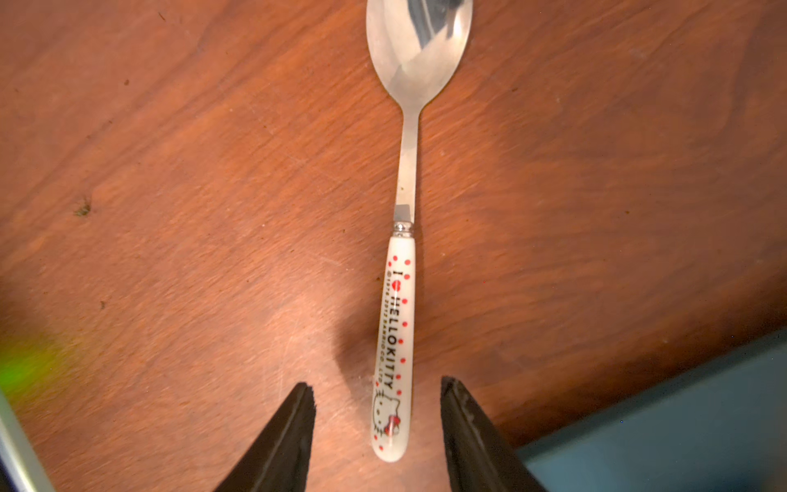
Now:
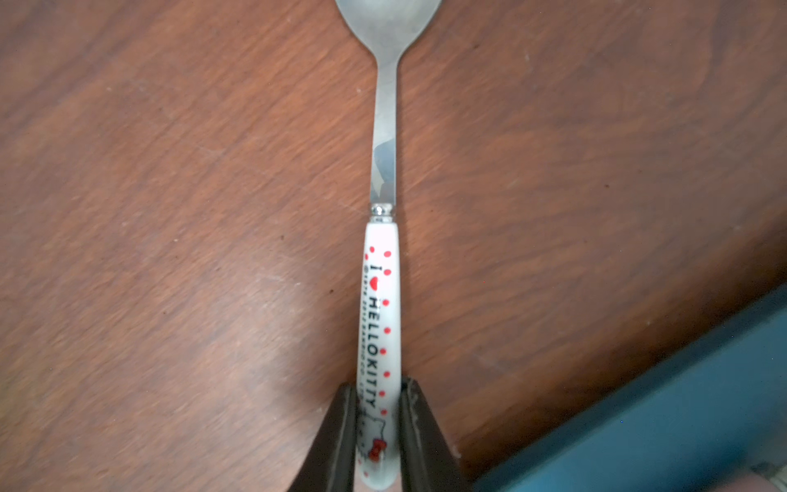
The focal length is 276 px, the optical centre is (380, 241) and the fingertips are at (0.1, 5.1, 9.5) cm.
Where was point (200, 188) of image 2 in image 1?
[286, 187]
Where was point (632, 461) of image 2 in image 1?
[640, 468]
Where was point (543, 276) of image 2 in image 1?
[563, 286]
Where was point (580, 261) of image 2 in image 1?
[598, 276]
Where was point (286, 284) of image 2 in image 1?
[342, 269]
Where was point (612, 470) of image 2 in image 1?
[619, 474]
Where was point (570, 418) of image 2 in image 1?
[580, 420]
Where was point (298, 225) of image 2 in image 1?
[356, 222]
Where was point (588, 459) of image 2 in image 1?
[596, 459]
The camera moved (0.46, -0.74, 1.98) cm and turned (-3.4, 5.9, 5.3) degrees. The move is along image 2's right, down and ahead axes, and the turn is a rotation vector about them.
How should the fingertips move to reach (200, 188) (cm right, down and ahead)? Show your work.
Same point in image 1: (286, 187)
Lens distortion: small
Corrected for the turn = (286, 187) rotated by (3.4, -5.9, -5.3) degrees = (246, 178)
Shift in x = 246 - 200 = 46 px
Pixels from centre = 246 - 380 = -134 px
Depth = (focal length · move right - pixels from centre · move ahead) / shift = (276 · 0.46 - (-134) · 1.98) / 46 = (126.96 - (-265.32)) / 46 = 392.28 / 46 = 8.5 cm
Right of the camera = (x - centre x) · depth / focal length = (200 - 380) · 8.5 / 276 = -5.5 cm
Down from the camera = (y - centre y) · depth / focal length = (188 - 241) · 8.5 / 276 = -1.6 cm
Offset = (right, down, depth) - fingertips = (-5.5, -1.6, 8.5) - (0.1, 5.1, 9.5) = (-5.6, -6.7, -1.0) cm
Would the fingertips close on that exact spot? no
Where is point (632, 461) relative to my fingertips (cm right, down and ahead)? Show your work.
Same point in image 1: (640, 468)
Lens distortion: small
Corrected for the turn = (640, 468) rotated by (3.4, -5.9, -5.3) degrees = (598, 404)
Shift in y = 404 - 461 = -57 px
Pixels from centre = 404 - 241 = 163 px
Depth = (focal length · move down - pixels from centre · move ahead) / shift = (276 · (-0.74) - 163 · 1.98) / (-57) = (-204.24 - 322.74) / (-57) = -526.98 / (-57) = 9.2 cm
Right of the camera ≈ 8.5 cm
Down from the camera ≈ 6.9 cm
Offset = (right, down, depth) - fingertips = (8.5, 6.9, 9.2) - (0.1, 5.1, 9.5) = (8.4, 1.8, -0.3) cm
Would the fingertips close on that exact spot? no
